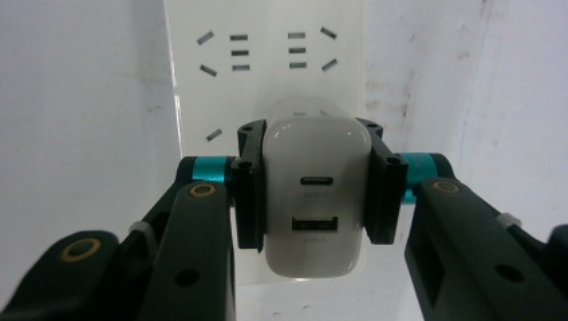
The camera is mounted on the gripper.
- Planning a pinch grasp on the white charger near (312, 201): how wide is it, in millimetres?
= 31
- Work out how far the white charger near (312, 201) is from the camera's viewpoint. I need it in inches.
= 3.7
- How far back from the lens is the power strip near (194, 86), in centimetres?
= 12.6
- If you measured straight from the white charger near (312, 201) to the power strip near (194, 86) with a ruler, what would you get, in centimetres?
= 7.3
